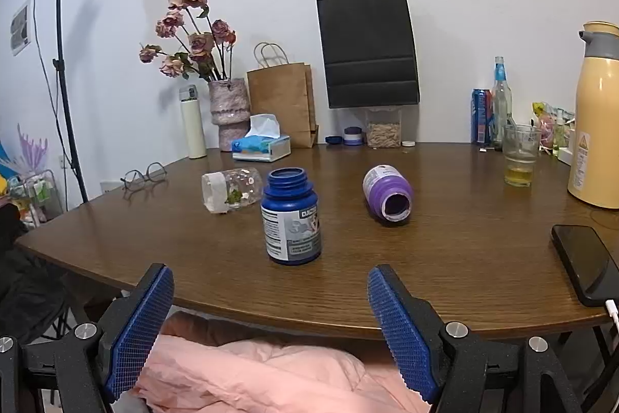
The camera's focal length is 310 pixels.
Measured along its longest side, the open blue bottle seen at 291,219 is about 10.8 centimetres.
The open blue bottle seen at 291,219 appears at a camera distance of 32.6 centimetres.
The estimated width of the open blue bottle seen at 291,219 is 6.0 centimetres.
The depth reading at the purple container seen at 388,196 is 38.3 centimetres.
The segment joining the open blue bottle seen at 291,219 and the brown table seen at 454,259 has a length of 19.3 centimetres.
